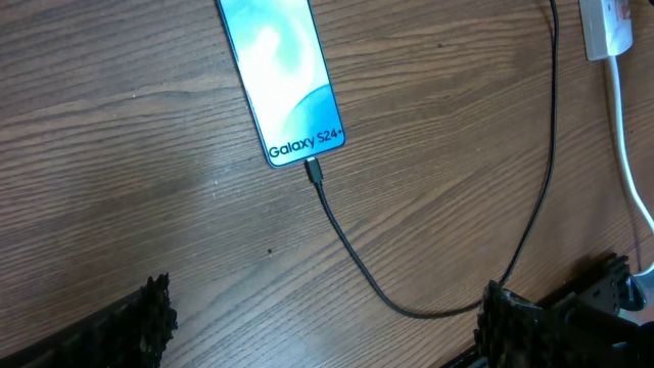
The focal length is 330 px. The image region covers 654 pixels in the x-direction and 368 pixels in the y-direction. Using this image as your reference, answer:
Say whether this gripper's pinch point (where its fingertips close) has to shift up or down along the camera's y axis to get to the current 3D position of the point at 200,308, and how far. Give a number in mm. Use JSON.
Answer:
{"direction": "down", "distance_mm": 70}

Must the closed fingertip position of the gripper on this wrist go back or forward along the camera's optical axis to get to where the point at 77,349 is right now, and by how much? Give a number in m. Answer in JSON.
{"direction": "back", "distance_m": 0.032}

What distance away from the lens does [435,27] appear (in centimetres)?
34.3

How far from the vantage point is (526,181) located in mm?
412

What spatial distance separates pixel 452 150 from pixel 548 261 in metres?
0.224

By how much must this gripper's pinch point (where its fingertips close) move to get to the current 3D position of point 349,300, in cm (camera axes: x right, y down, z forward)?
(2.3, 8.1, 23.6)

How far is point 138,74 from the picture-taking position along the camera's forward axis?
0.246 m

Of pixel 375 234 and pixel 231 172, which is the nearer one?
pixel 231 172

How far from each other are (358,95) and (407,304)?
8.88 inches

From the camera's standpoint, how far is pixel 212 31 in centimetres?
26.3

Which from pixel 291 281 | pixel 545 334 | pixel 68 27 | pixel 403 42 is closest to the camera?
pixel 545 334

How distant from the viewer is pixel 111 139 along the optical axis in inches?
9.58

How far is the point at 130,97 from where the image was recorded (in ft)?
0.805

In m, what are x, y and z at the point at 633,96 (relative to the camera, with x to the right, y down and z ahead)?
(0.446, -0.129, 0.481)

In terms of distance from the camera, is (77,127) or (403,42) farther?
(403,42)

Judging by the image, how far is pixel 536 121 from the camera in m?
0.410

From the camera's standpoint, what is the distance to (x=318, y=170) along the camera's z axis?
30.1 cm

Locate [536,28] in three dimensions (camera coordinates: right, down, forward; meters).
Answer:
(0.253, -0.190, 0.398)

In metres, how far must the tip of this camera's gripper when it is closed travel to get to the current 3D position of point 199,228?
0.205

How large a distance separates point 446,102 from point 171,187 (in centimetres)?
28.2

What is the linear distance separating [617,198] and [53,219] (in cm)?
67.6

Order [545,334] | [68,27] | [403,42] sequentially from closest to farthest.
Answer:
1. [545,334]
2. [68,27]
3. [403,42]

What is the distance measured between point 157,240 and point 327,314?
0.169 meters

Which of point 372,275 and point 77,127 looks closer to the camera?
point 77,127

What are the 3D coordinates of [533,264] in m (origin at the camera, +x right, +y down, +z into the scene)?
(0.269, 0.104, 0.430)

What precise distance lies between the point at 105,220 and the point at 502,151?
1.332 ft

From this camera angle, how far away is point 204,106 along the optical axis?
0.871 ft
